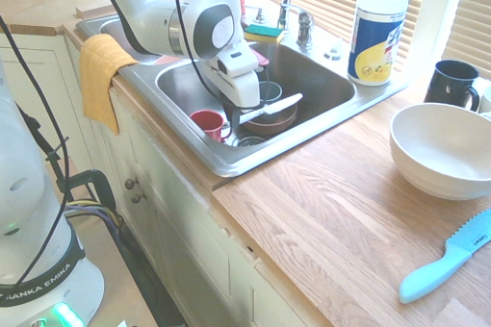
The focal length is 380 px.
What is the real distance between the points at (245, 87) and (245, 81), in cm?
1.1
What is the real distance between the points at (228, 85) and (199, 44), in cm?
16.4
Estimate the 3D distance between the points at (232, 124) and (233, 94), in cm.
12.3
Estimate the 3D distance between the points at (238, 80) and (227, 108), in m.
0.143
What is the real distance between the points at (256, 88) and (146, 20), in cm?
23.0
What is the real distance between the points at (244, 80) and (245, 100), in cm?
3.9
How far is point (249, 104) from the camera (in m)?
0.726
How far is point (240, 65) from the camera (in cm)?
69.1
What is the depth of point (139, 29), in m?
0.629
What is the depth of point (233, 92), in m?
0.743
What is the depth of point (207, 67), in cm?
82.8
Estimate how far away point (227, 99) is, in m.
0.810
